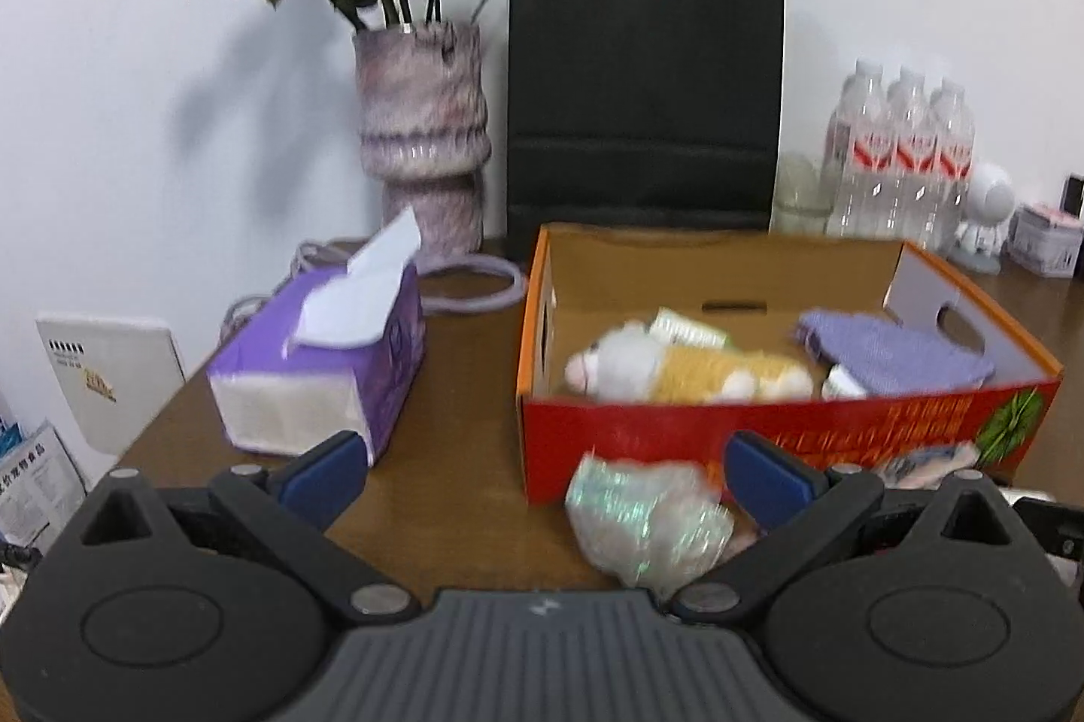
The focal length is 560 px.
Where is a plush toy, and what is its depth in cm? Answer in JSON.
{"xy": [627, 364], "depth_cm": 29.8}
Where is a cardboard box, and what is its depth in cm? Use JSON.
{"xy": [594, 279], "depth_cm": 46.2}
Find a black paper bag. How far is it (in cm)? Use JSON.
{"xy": [645, 62], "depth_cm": 47.4}
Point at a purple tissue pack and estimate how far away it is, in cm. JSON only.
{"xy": [285, 395], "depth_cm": 27.9}
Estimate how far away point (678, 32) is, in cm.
46.0
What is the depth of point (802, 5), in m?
0.526
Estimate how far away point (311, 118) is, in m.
0.619
